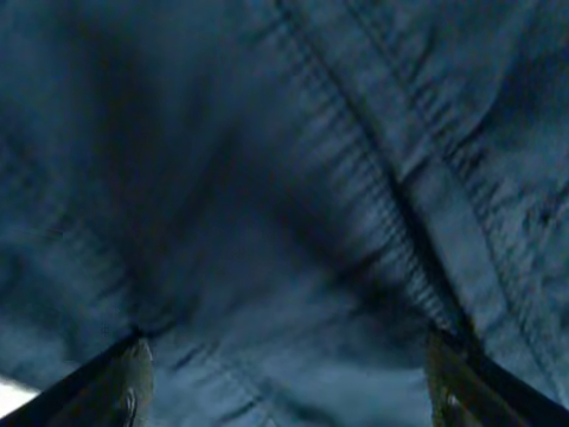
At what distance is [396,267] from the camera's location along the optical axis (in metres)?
0.100

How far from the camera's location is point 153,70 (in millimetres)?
82

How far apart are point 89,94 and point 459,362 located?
0.097 metres

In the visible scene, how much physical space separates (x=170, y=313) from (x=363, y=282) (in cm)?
5.2

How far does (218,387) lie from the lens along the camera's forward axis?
0.110 m

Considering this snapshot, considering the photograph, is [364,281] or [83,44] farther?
[364,281]

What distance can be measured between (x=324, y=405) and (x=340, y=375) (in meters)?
0.013

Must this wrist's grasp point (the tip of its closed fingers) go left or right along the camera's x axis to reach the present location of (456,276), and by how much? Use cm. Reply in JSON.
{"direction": "right", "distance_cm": 4.4}

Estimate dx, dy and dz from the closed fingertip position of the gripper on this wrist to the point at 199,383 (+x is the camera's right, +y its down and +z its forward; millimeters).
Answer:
(-25, 14, 13)

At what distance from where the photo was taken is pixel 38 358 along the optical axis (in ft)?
0.326

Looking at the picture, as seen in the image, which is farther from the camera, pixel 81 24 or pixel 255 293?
pixel 255 293

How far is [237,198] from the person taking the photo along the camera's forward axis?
3.71 inches

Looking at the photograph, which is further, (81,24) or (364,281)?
(364,281)

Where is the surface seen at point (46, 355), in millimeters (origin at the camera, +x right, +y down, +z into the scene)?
(-61, 37, 100)

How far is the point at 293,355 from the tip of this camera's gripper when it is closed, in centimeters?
1.5

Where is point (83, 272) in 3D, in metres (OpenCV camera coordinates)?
(-0.050, 0.015, 0.096)

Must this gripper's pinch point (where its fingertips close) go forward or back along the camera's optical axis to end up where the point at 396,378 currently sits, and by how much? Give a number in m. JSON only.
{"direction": "forward", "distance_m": 0.019}

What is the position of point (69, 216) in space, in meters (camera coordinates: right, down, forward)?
(-0.052, 0.001, 0.093)

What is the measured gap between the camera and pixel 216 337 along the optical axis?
4.11 inches

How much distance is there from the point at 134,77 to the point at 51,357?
74mm

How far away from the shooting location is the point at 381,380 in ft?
0.374

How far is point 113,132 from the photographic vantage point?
88 millimetres

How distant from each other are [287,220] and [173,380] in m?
0.055

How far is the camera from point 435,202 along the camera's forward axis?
9.3 centimetres

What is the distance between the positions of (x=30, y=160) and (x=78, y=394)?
5.4 cm
